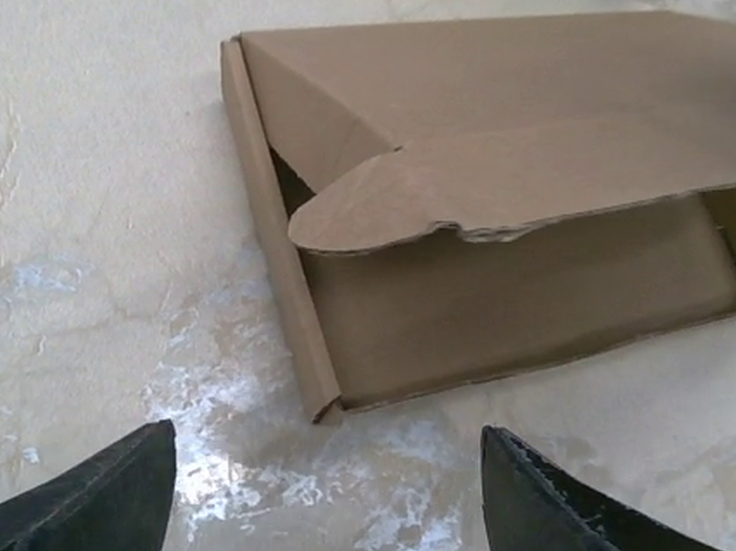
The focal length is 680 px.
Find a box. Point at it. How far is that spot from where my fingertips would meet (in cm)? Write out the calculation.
Where the fingertips would meet: pixel (326, 441), depth ≈ 14.8 cm
Box: pixel (488, 199), depth ≈ 11.4 cm
Ahead = object depth - fingertip depth = 11.4 - 14.8 = -3.4 cm
Right of the fingertips ≈ 2.9 cm
Down from the fingertips ≈ -4.6 cm
Distance = √(ahead² + right² + down²) = √((-3.4)² + 2.9² + (-4.6)²) = 6.4 cm
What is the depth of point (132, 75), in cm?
25.0
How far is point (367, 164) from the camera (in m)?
0.125
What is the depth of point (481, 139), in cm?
13.3
